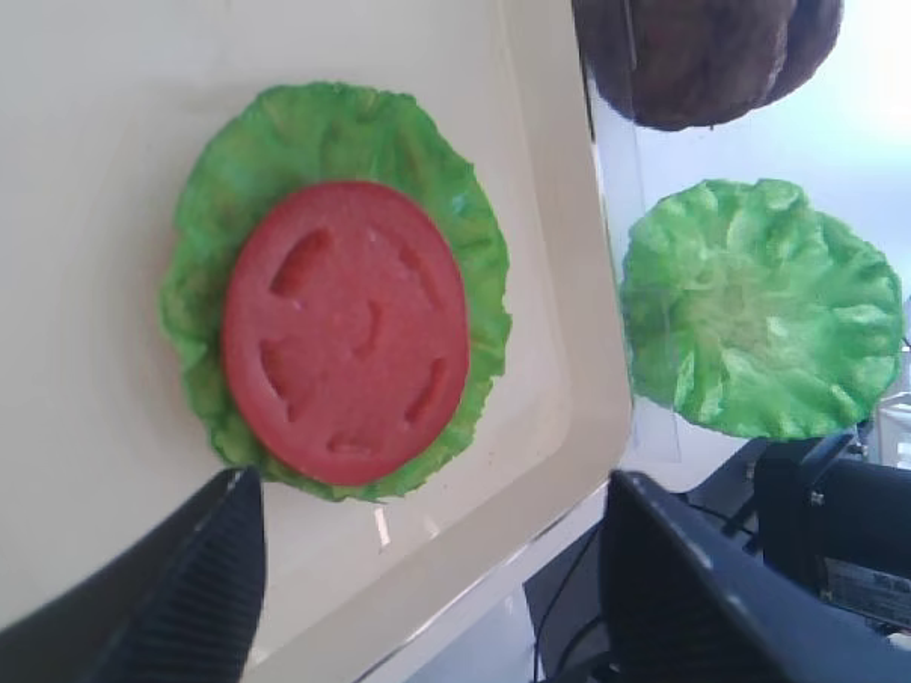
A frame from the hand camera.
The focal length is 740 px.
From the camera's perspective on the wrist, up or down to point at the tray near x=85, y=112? up
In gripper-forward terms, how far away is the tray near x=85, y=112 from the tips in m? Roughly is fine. 0.09
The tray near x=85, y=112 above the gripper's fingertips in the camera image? yes
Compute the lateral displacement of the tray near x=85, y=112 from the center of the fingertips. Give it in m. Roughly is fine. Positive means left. 0.09
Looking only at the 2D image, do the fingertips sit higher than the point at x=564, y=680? yes
